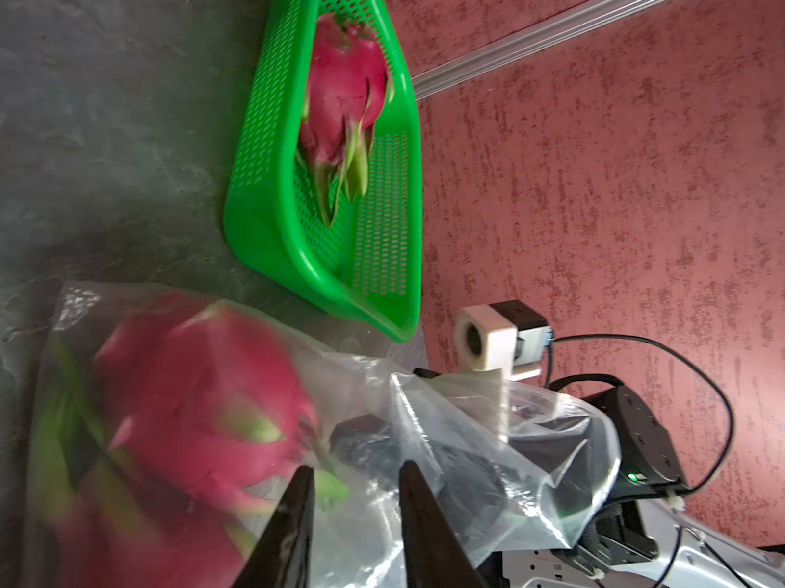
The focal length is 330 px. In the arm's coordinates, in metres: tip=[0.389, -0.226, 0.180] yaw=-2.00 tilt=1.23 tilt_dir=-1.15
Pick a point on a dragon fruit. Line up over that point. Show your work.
Dragon fruit: at (349, 88)
Spot straight below the gripper: (70, 448)
Offset right in the image ≈ 0.117 m
Offset up in the image ≈ 0.289 m
Image right, in the arm's axes = (cos(yaw), sin(yaw)) = (cos(-2.00), sin(-2.00)) = (-0.416, -0.909)
Image up, in the arm's axes = (-sin(yaw), cos(yaw)) = (0.909, -0.416)
Move = offset right * image right + offset up * image up = 0.117 * (-0.416, -0.909) + 0.289 * (0.909, -0.416) = (0.214, -0.227) m
Target = tip + move = (0.389, -0.226) + (0.214, -0.227) = (0.603, -0.453) m
Distance to move = sqrt(0.214^2 + (-0.227)^2) = 0.312 m
Lined up before moving (within 0.02 m)? 0.312 >= 0.02, so no
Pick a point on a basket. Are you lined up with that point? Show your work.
Basket: at (349, 266)
Spot straight below the gripper: (70, 448)
Offset right in the image ≈ 0.261 m
Offset up in the image ≈ 0.185 m
Image right, in the arm's axes = (cos(yaw), sin(yaw)) = (cos(-2.00), sin(-2.00)) = (-0.416, -0.909)
Image up, in the arm's axes = (-sin(yaw), cos(yaw)) = (0.909, -0.416)
Move = offset right * image right + offset up * image up = 0.261 * (-0.416, -0.909) + 0.185 * (0.909, -0.416) = (0.060, -0.314) m
Target = tip + move = (0.389, -0.226) + (0.060, -0.314) = (0.449, -0.540) m
Distance to move = sqrt(0.060^2 + (-0.314)^2) = 0.320 m
Lined up (within 0.02 m)? 0.320 >= 0.02, so no
